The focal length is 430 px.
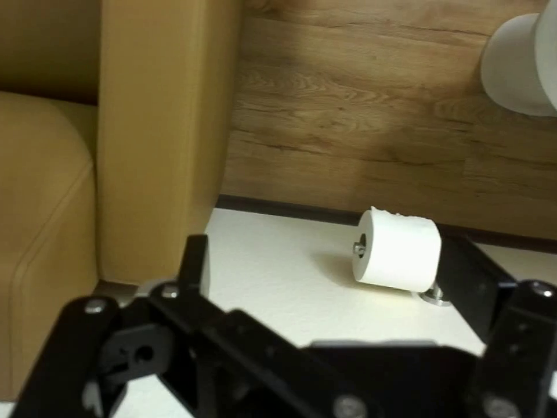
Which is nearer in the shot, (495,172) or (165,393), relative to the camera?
(165,393)

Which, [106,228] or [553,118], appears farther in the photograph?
[553,118]

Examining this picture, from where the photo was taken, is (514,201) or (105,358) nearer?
(105,358)

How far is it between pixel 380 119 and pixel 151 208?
809 mm

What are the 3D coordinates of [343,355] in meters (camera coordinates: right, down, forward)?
(0.014, 0.032, 0.095)

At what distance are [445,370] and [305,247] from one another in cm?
79.8

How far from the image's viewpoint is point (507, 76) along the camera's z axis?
1.031m

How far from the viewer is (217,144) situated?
741 millimetres

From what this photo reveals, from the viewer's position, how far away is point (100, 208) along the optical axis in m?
0.461

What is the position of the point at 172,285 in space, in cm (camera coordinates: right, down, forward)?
(-2.9, 2.1, 11.5)

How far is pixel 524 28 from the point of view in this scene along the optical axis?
992 mm

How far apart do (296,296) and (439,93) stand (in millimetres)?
733

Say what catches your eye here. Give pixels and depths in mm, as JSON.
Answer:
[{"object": "toilet paper roll", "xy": [401, 249], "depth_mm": 658}]

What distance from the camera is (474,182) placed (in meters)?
1.183

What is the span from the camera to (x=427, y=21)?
106.9 centimetres

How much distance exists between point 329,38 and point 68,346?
1089 mm

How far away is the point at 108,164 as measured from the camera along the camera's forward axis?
0.448m

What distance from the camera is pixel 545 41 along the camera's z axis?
736 millimetres
